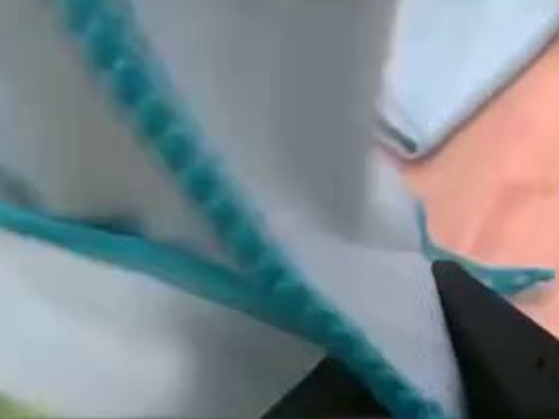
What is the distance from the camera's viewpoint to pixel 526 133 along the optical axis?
1.070 feet

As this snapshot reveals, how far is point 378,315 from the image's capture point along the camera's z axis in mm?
82

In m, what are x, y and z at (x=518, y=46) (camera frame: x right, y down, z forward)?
(0.142, -0.097, 0.360)

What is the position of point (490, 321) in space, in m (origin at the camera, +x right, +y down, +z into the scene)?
(0.027, 0.014, 0.079)

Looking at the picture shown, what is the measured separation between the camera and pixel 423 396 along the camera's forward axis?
0.065 m

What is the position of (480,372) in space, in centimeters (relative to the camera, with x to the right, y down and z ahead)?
(2.3, 1.8, 7.0)

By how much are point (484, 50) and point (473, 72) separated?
2.3 centimetres

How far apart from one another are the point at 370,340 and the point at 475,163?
0.262 metres

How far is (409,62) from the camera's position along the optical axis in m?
0.358

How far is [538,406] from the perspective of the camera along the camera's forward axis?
0.058 metres

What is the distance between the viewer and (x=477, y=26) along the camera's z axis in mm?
375

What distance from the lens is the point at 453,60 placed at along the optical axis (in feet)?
1.170

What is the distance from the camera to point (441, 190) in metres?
0.308

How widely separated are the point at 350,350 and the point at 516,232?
9.42 inches

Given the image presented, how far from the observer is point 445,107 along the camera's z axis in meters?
0.332
